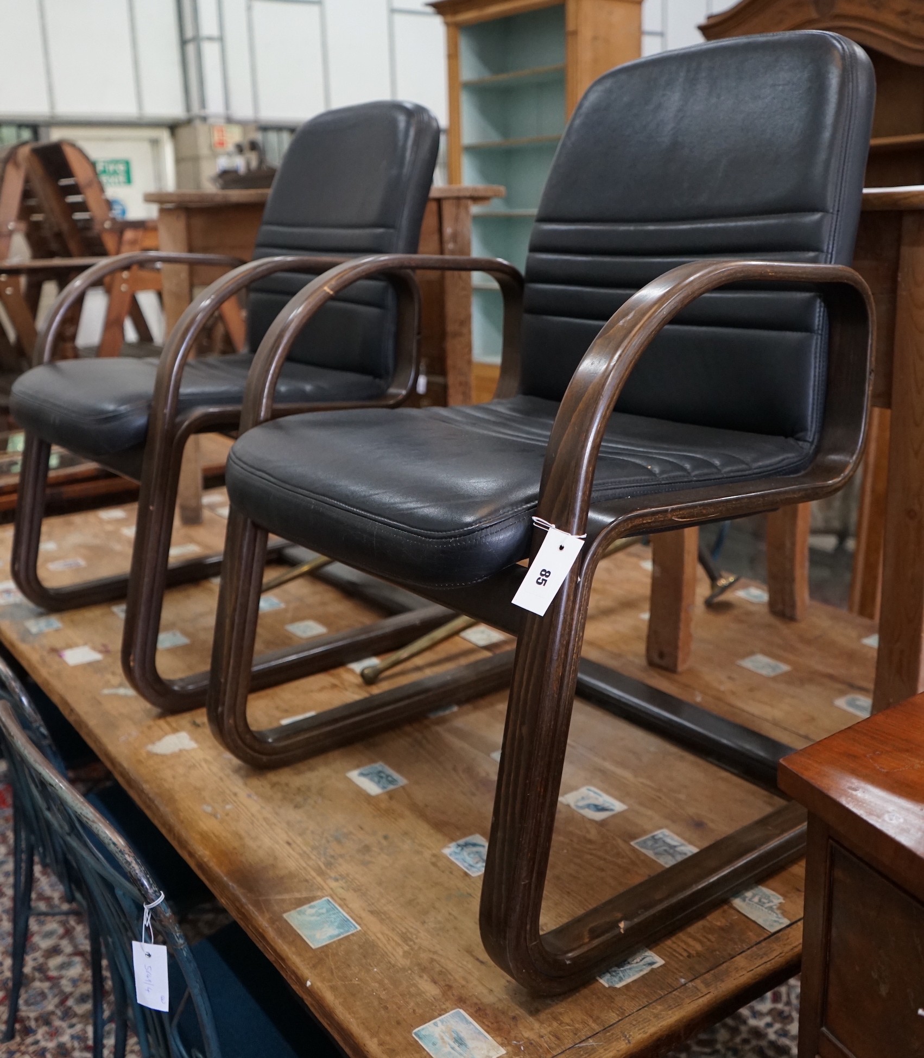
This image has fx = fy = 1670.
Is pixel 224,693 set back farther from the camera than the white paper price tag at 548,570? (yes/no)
yes

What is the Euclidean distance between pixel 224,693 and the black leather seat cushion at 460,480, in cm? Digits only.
44.5

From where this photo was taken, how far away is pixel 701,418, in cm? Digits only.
172.9

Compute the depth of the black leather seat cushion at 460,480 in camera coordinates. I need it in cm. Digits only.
140.8

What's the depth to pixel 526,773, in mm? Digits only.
1352

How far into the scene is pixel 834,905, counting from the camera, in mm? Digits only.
1225

